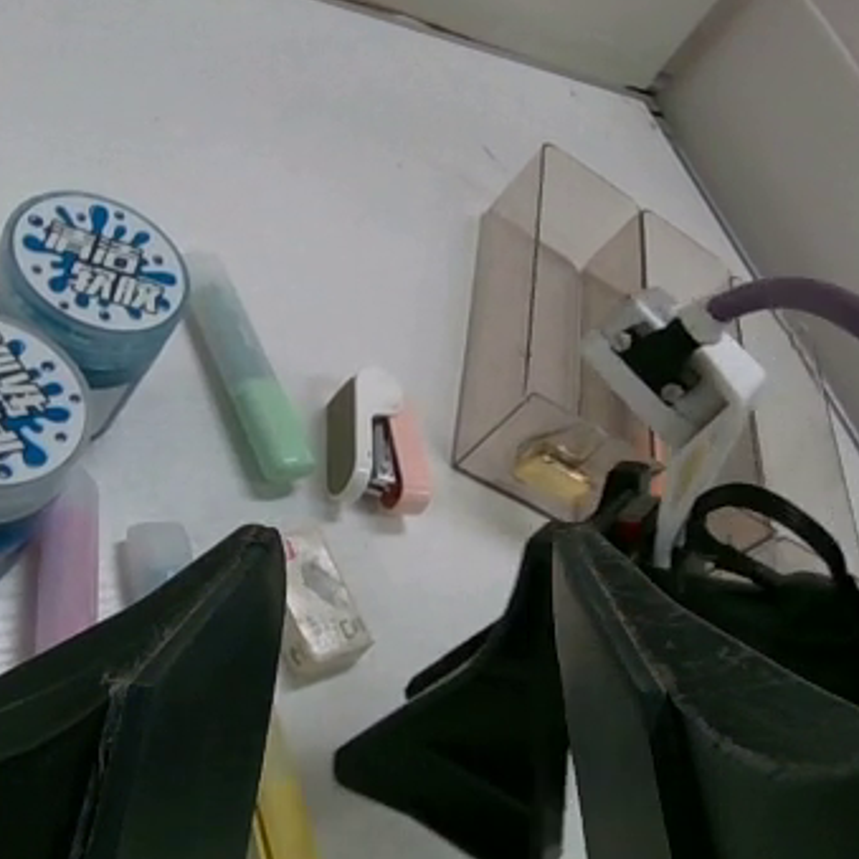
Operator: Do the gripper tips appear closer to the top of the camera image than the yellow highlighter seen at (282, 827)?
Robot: yes
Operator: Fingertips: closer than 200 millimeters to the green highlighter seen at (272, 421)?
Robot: no
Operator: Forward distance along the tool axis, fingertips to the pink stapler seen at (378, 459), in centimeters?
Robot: 18.1 centimeters
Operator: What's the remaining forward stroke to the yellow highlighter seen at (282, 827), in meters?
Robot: 0.022 meters
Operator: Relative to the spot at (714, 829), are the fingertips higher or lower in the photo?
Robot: higher
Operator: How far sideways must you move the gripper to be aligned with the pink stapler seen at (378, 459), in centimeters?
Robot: 2.7 centimeters left
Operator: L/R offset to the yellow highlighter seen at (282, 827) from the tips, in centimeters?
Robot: 5.0 centimeters left
